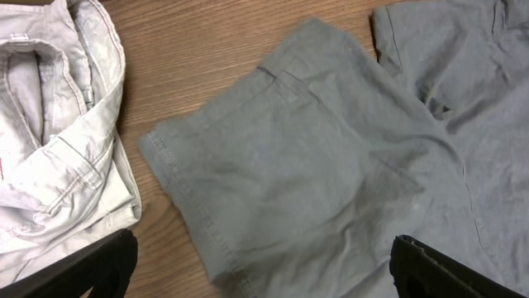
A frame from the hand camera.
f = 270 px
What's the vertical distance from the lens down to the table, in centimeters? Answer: 31.0 centimetres
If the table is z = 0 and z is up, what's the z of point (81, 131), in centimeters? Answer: 7.3 centimetres
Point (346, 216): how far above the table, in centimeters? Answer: 0.0 centimetres
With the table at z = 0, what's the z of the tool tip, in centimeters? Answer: 21.0 centimetres
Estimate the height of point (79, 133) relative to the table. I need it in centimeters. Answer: 7.3 centimetres
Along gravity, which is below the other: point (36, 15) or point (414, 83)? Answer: point (414, 83)
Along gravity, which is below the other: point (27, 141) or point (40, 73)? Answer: point (40, 73)
